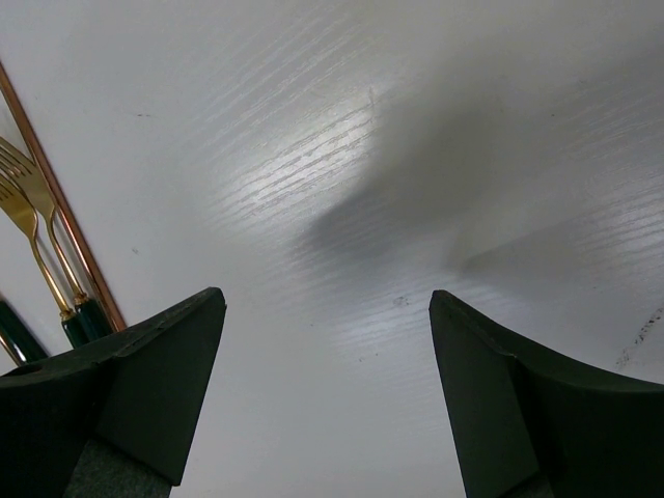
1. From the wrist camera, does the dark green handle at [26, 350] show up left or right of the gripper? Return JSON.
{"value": "left"}
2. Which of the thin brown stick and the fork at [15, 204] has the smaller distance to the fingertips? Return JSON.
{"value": "thin brown stick"}
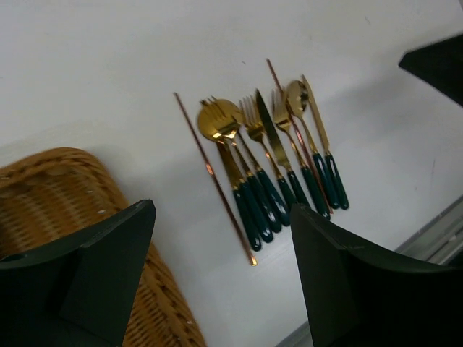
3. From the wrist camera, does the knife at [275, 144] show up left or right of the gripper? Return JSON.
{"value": "right"}
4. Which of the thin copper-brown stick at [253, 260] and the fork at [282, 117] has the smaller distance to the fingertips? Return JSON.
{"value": "thin copper-brown stick"}
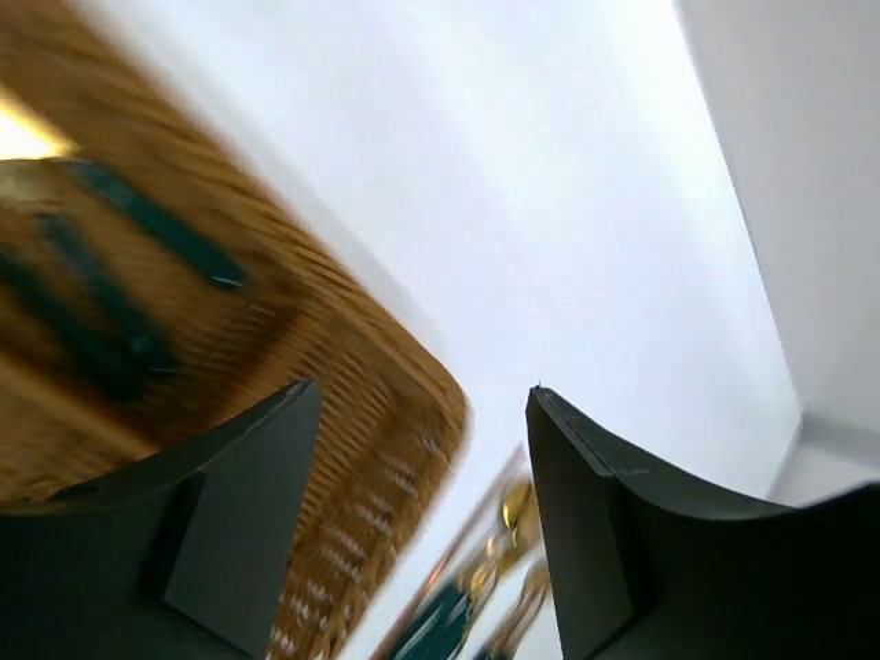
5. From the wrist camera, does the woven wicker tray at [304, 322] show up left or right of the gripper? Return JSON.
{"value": "left"}
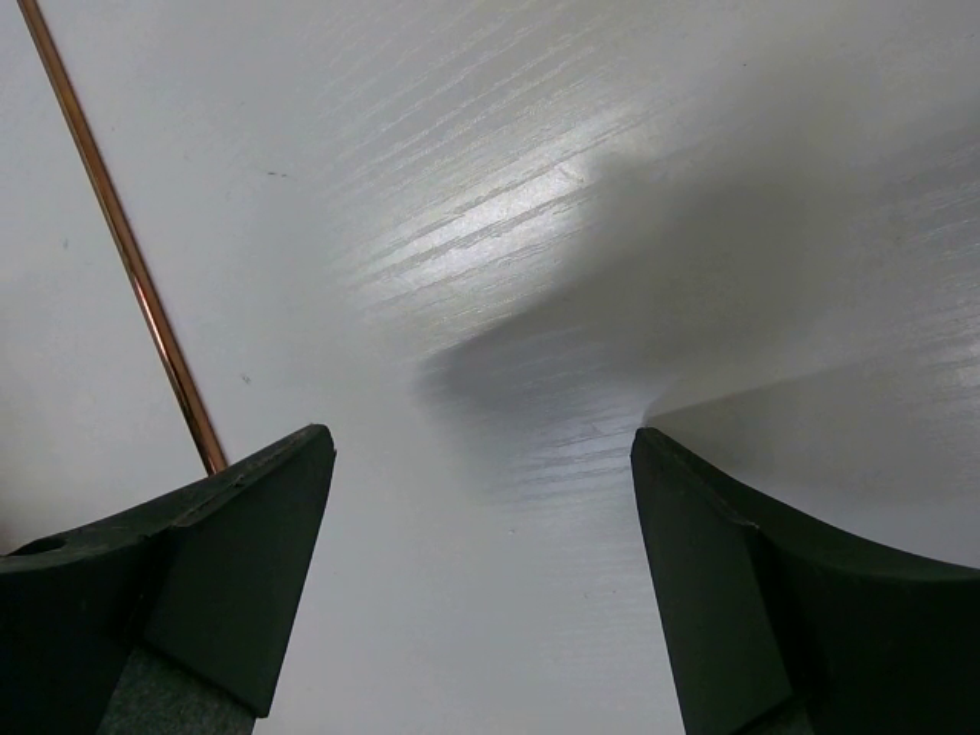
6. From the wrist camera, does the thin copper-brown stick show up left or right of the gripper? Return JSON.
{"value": "left"}
